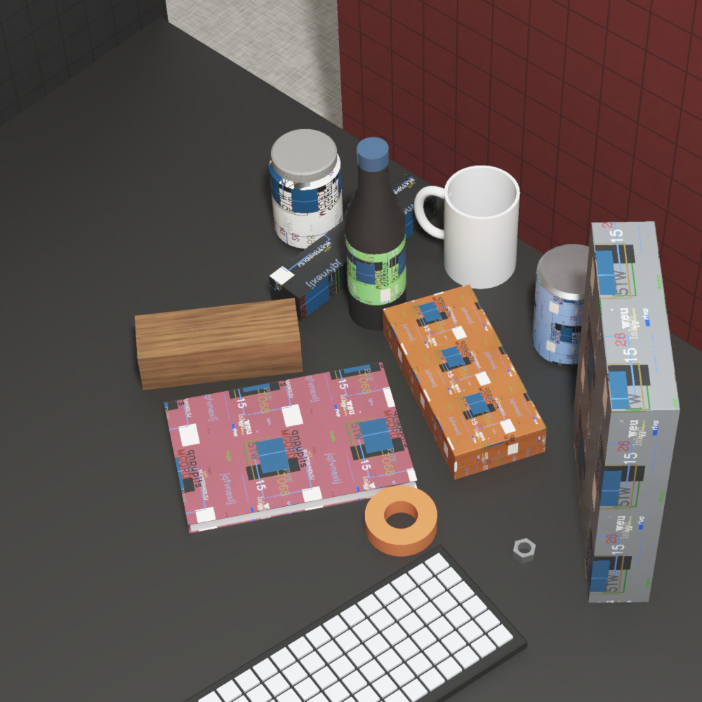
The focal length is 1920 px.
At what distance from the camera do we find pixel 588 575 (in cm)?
175.0

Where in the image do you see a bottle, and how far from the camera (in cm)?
(374, 239), 187.0 cm

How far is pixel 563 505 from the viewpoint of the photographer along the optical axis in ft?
5.994

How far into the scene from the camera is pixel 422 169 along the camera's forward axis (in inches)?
106.57

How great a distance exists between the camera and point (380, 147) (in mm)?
1818

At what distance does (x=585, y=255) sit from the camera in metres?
1.885

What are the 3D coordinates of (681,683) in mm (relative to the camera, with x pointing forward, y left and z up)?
(1700, -293, -295)

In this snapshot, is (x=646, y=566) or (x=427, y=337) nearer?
(x=646, y=566)

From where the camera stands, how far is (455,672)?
169.5 cm

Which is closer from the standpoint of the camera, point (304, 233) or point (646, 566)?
point (646, 566)

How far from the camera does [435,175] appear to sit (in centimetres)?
269.3

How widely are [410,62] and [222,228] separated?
600 millimetres

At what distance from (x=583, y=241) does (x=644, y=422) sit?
3.327 feet

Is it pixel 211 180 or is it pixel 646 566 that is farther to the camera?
pixel 211 180

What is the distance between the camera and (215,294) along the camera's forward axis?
6.606 ft

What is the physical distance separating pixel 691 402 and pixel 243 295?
477 mm

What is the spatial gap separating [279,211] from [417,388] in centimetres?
26.4

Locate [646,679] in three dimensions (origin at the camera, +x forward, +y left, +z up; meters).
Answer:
(1.704, -0.262, -0.292)
